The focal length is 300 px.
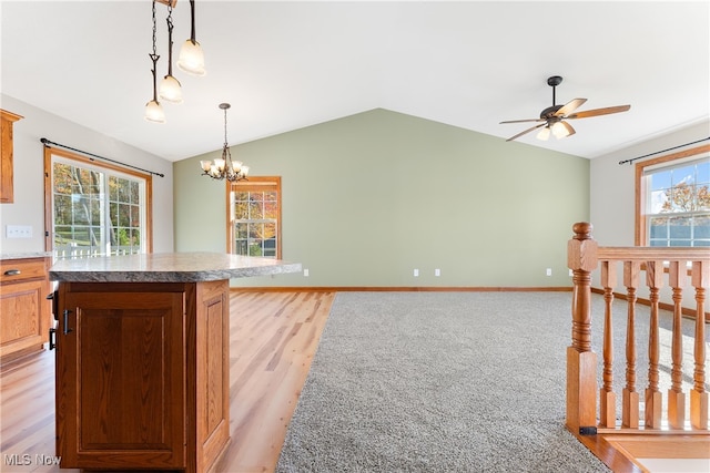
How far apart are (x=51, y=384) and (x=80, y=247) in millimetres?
2204

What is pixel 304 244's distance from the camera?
5.40 meters

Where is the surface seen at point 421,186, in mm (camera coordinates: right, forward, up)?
(1199, 5434, 907)

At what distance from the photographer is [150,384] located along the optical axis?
3.85 ft

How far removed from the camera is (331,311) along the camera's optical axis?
13.0 ft

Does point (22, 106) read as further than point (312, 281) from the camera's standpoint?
No

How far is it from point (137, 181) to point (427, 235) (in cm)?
484

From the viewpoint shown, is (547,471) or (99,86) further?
(99,86)

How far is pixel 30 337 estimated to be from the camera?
2.54 m

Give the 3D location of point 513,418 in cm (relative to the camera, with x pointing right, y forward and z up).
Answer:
(85, 161, -98)

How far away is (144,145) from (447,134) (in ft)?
16.3

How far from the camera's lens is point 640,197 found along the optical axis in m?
4.49

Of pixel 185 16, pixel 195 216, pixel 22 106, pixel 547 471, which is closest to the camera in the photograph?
pixel 547 471

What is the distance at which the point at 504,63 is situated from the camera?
329 centimetres

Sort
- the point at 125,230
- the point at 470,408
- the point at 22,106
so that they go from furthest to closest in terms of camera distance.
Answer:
1. the point at 125,230
2. the point at 22,106
3. the point at 470,408

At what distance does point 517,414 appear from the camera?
5.37ft

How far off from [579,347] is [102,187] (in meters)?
5.26

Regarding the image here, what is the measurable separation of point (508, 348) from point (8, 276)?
4.18 m

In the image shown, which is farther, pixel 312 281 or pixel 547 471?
pixel 312 281

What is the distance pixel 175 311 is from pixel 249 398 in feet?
3.44

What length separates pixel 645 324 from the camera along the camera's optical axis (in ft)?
11.0

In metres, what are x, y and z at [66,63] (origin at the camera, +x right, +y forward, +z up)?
(-2.52, 2.61, 1.51)

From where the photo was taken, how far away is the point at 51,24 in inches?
87.6
